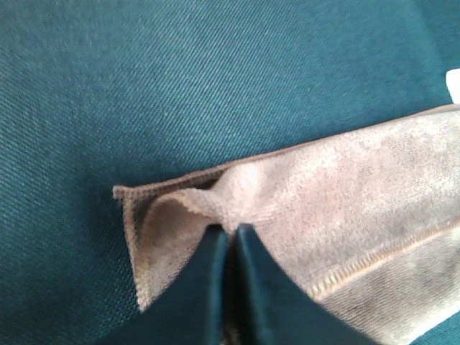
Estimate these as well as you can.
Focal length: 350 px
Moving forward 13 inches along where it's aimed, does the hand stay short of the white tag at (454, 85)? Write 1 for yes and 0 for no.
0
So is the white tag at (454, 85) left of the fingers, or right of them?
right
